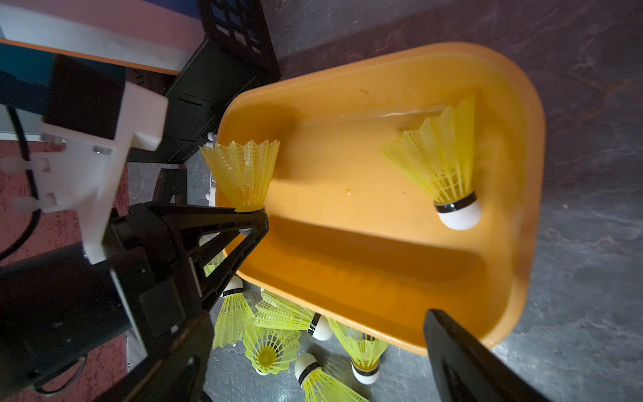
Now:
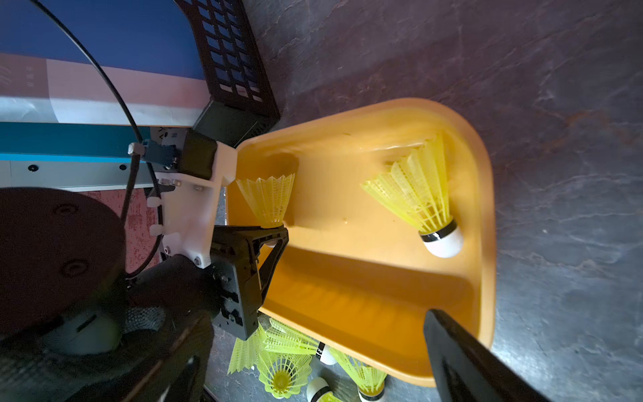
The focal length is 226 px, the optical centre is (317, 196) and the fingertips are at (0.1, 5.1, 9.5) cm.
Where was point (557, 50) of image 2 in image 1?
[603, 12]
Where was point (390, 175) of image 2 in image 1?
[417, 135]
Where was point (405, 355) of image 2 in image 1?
[409, 327]
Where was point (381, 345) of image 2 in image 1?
[387, 317]
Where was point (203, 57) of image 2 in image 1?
out of view
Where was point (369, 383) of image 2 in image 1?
[368, 357]
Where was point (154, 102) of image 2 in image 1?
[139, 35]
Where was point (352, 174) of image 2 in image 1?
[361, 141]
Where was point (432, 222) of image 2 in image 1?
[453, 191]
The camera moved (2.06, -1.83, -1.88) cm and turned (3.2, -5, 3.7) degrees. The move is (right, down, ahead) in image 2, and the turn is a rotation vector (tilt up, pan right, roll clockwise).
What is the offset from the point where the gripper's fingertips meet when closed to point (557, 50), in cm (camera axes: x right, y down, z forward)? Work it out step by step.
Same point in image 1: (603, 12)
Lens distortion: small
With the camera's turn undone = (603, 12) rotated by (-3.2, 5, -3.7) degrees = (631, -8)
Shift in x = 631 - 557 = 74 px
Pixels from centre = 631 - 317 = 314 px
Depth = (focal length * move right - pixels from centre * move ahead) / shift = (226 * 2.06 - 314 * (-1.88)) / 74 = (465.56 - (-590.32)) / 74 = 1055.88 / 74 = 14.3 cm
Right of the camera ~ 15.3 cm
Down from the camera ~ -8.7 cm
Offset = (right, down, depth) - fingertips = (15.3, -8.7, 14.3) - (0.1, 5.1, 9.5) = (15.2, -13.8, 4.8) cm
Between the fingers? no
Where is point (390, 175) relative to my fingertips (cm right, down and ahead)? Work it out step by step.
Same point in image 1: (417, 135)
Lens distortion: small
With the camera's turn undone = (417, 135) rotated by (-3.2, 5, -3.7) degrees = (436, 139)
Shift in x = 436 - 390 = 46 px
Pixels from centre = 436 - 317 = 119 px
Depth = (focal length * move right - pixels from centre * move ahead) / shift = (226 * 2.06 - 119 * (-1.88)) / 46 = (465.56 - (-223.72)) / 46 = 689.28 / 46 = 15.0 cm
Right of the camera = (x - centre x) * depth / focal length = (390 - 317) * 15.0 / 226 = 4.8 cm
Down from the camera = (y - centre y) * depth / focal length = (175 - 196) * 15.0 / 226 = -1.4 cm
Offset = (right, down, depth) - fingertips = (4.8, -1.4, 15.0) - (0.1, 5.1, 9.5) = (4.7, -6.5, 5.5) cm
Between the fingers? no
